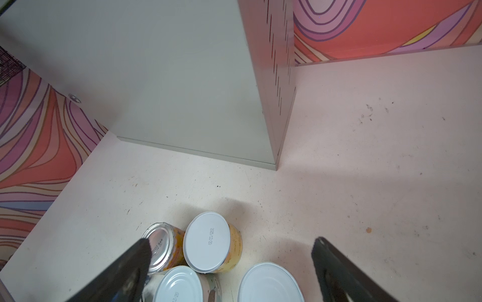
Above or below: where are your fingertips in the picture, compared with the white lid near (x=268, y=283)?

above

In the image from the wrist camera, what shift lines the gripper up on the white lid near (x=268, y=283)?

0.045 m right, then 0.129 m down

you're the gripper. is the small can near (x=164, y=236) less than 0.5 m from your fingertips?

yes

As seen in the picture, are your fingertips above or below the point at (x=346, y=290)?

above

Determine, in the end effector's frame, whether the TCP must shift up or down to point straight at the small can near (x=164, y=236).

down

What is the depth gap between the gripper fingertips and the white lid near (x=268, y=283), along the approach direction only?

0.048 m

